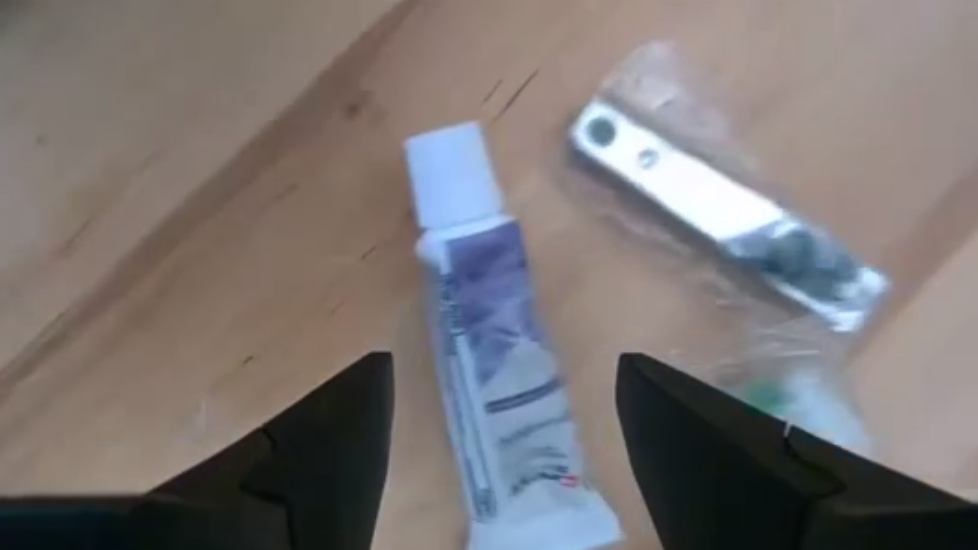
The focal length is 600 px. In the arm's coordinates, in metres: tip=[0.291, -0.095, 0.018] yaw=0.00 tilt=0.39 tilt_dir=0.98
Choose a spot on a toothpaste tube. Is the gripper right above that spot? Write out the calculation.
Toothpaste tube: at (493, 368)
Where the gripper would land: (495, 375)
Offset right in the picture ≈ -0.001 m
Offset up in the picture ≈ 0.001 m
Picture right, in the arm's axes = (cos(yaw), sin(yaw)) = (cos(0.00), sin(0.00)) = (1.000, 0.000)
Picture up, in the arm's axes = (-sin(yaw), cos(yaw)) = (0.000, 1.000)
Move = offset right × picture right + offset up × picture up = -0.001 × (1.000, 0.000) + 0.001 × (0.000, 1.000) = (-0.001, 0.001) m
New position = tip + move = (0.291, -0.095) + (-0.001, 0.001) = (0.290, -0.094) m
Distance to move = √((-0.001)² + 0.001²) = 0.001 m
Lined up (within 0.02 m)? 0.001 < 0.02, so yes
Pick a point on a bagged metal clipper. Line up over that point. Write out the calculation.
Bagged metal clipper: at (718, 220)
Where the gripper would land: (495, 375)
Offset right in the picture ≈ 0.052 m
Offset up in the picture ≈ 0.031 m
Picture right, in the arm's axes = (cos(yaw), sin(yaw)) = (cos(0.00), sin(0.00)) = (1.000, 0.000)
Picture up, in the arm's axes = (-sin(yaw), cos(yaw)) = (0.000, 1.000)
Move = offset right × picture right + offset up × picture up = 0.052 × (1.000, 0.000) + 0.031 × (0.000, 1.000) = (0.052, 0.031) m
New position = tip + move = (0.291, -0.095) + (0.052, 0.031) = (0.343, -0.064) m
Distance to move = √(0.052² + 0.031²) = 0.061 m
Lined up already (within 0.02 m)? 0.061 ≥ 0.02, so no
